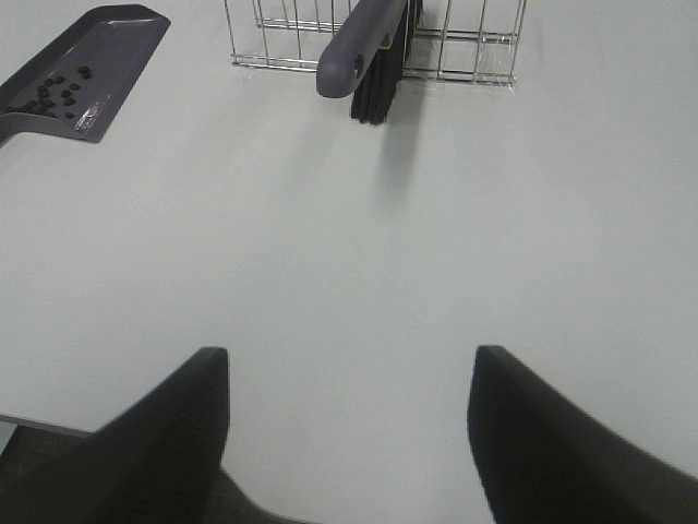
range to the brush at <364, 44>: 14.3in
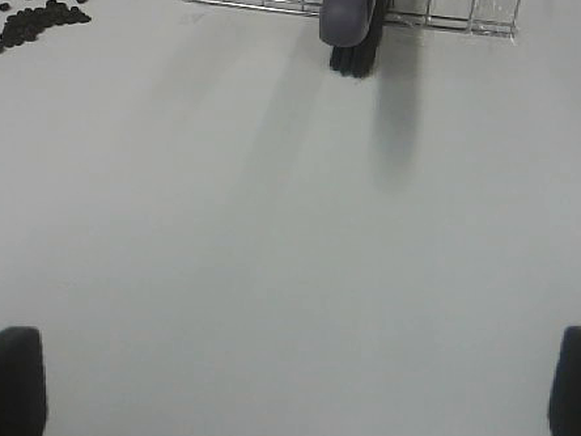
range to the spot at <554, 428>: 4.8in
